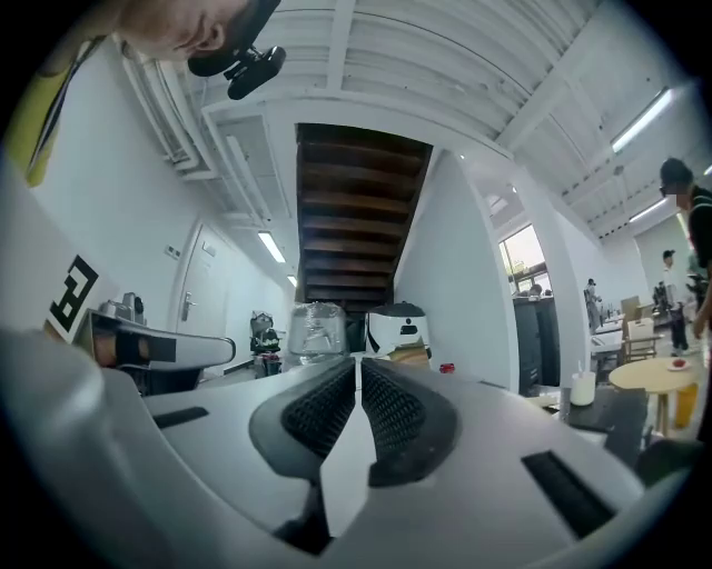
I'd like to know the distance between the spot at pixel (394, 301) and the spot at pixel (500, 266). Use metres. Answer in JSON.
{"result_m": 1.79}
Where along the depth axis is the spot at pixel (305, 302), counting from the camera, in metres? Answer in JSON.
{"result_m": 2.41}
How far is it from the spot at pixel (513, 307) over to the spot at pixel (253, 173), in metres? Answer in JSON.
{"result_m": 2.67}
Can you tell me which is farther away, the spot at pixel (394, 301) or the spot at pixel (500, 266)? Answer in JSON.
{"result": "spot at pixel (394, 301)"}
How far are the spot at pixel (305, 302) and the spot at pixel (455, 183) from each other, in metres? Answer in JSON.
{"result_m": 2.33}
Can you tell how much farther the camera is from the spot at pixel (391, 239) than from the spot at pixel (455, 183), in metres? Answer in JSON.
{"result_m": 0.83}
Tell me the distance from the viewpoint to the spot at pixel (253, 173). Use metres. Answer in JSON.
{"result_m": 1.55}
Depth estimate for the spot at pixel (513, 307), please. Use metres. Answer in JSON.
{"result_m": 0.81}
